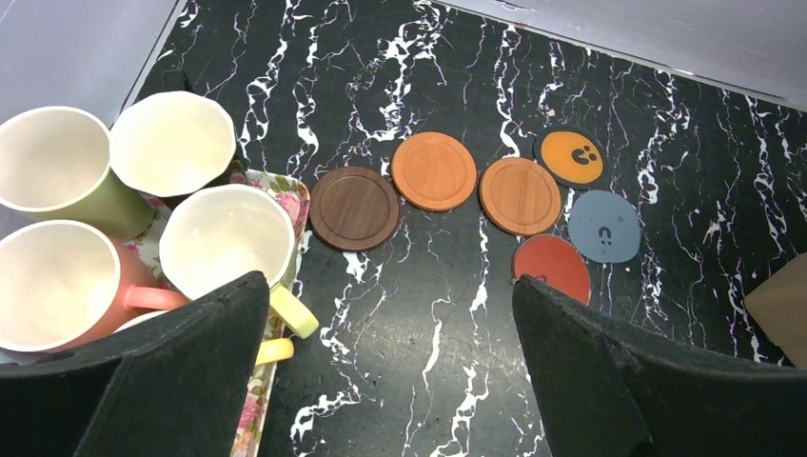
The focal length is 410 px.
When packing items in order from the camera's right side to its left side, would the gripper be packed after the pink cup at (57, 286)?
no
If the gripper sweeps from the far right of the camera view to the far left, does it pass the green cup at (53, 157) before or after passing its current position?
after
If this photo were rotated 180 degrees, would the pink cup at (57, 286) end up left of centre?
no
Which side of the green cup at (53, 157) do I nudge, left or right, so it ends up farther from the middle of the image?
right
